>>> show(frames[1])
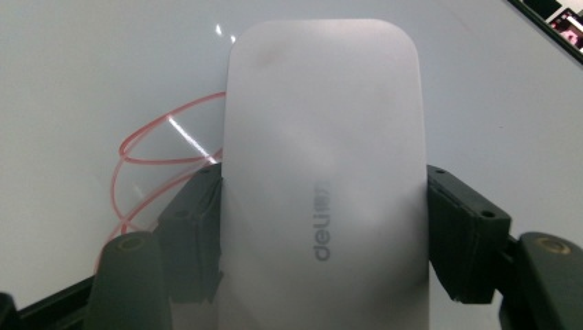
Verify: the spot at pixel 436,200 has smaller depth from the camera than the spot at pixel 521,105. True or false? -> True.
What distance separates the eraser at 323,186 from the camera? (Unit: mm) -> Close to 85 mm.
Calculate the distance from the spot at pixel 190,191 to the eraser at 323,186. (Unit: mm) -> Roughly 36 mm.
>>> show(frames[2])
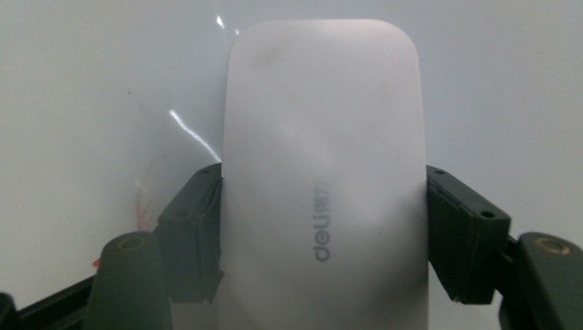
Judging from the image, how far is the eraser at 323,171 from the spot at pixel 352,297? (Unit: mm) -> They're about 36 mm apart.
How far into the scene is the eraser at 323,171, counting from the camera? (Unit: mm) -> It's 85 mm away.
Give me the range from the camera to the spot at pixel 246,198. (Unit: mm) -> 86 mm.
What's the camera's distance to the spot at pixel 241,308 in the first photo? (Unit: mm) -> About 83 mm.
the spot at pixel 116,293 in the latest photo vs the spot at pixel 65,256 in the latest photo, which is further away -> The more distant is the spot at pixel 65,256 in the latest photo.
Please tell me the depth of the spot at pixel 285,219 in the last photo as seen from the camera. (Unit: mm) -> It's 84 mm away.
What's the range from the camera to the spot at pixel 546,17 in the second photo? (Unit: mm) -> Close to 123 mm.
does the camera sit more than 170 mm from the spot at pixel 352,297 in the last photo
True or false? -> False.
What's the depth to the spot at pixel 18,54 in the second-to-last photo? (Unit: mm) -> 124 mm or so.
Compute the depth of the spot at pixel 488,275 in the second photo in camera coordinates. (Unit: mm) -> Depth: 69 mm.
